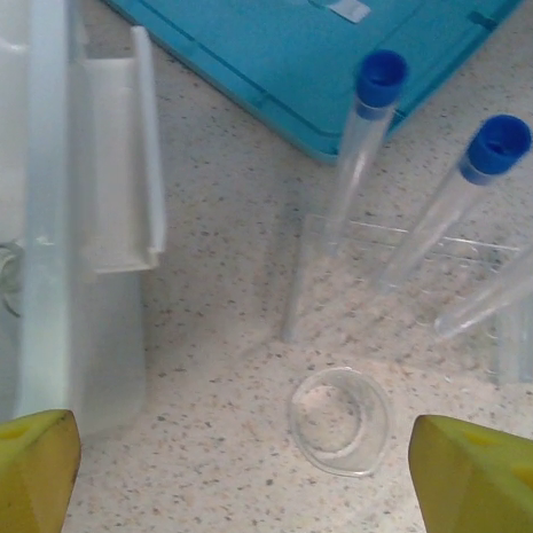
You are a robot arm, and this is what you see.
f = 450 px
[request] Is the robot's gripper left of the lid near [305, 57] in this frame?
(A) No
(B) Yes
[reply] (B) Yes
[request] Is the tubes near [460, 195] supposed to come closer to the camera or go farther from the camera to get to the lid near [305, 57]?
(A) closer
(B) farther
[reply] (B) farther
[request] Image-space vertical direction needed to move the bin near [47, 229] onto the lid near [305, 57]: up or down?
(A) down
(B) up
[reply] (B) up
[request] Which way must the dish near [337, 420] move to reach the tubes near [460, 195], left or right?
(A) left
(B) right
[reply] (B) right
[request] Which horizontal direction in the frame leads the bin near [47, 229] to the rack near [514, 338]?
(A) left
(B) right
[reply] (B) right
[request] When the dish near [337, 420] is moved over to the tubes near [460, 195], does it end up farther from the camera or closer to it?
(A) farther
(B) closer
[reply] (B) closer
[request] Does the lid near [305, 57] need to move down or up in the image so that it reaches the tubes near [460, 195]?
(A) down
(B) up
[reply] (A) down
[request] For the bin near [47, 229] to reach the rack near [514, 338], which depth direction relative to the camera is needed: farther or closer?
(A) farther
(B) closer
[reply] (A) farther
